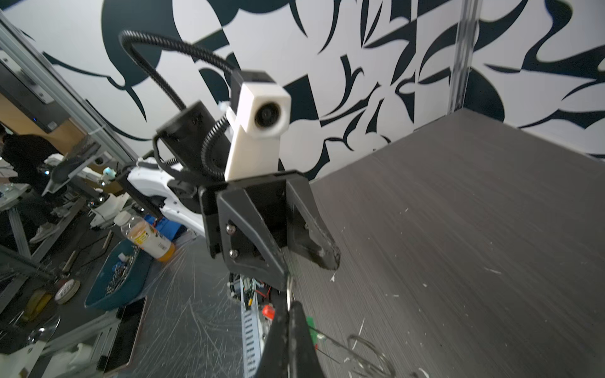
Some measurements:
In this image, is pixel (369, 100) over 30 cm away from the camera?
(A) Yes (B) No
(A)
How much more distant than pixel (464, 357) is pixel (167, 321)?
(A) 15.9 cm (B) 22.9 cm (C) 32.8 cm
(B)
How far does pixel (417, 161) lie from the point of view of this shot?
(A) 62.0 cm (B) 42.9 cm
(A)
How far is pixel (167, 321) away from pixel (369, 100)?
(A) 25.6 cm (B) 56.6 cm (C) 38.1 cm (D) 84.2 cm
(D)
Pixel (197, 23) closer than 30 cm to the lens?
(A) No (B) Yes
(A)
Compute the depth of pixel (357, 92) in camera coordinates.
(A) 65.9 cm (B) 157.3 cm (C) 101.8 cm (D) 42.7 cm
(A)
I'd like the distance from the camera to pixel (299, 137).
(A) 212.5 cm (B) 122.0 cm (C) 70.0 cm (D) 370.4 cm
(C)
